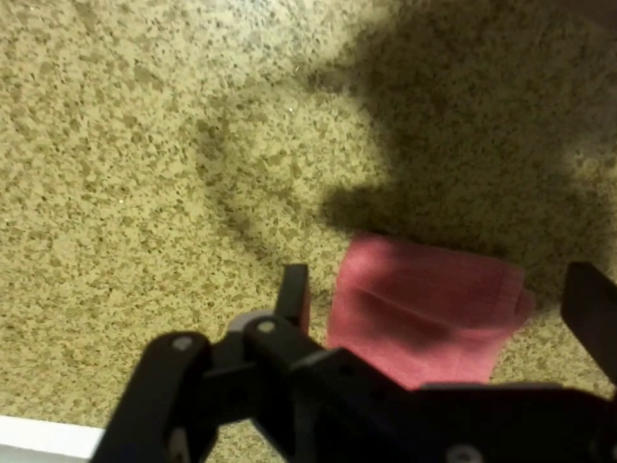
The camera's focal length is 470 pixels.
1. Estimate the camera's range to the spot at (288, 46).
10.8 inches
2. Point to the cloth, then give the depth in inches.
(424, 283), 12.4 inches
